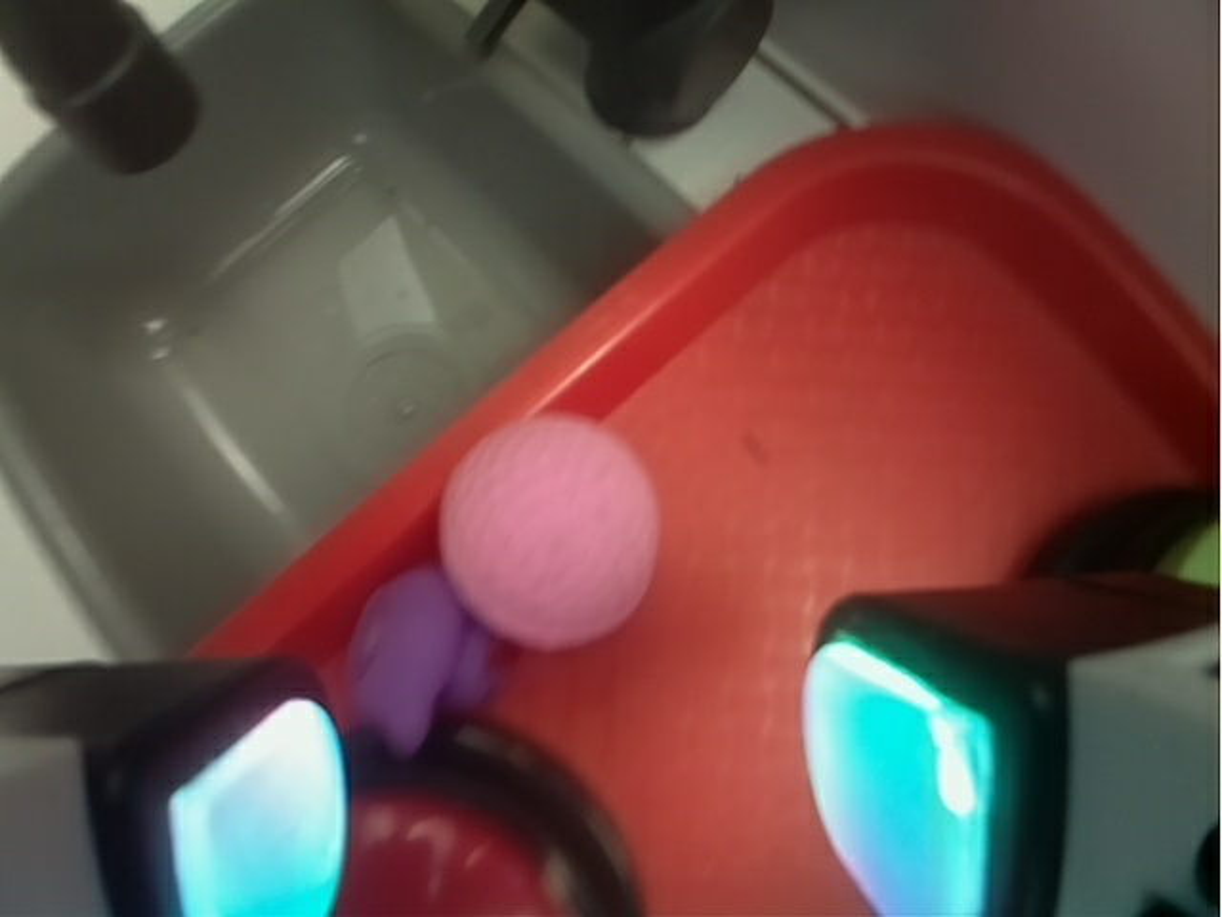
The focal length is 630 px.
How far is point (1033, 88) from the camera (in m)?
0.130
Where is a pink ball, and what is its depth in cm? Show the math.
Position in the image: (548, 511)
Edges: (549, 415), (549, 648)
Apparent size = 648 - 415 = 233 px
Real size: about 4.1 cm
Distance = focal length * real size / apparent size = 630 * 4.1 / 233 = 11.1 cm
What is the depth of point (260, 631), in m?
0.117
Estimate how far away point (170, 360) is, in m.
0.219
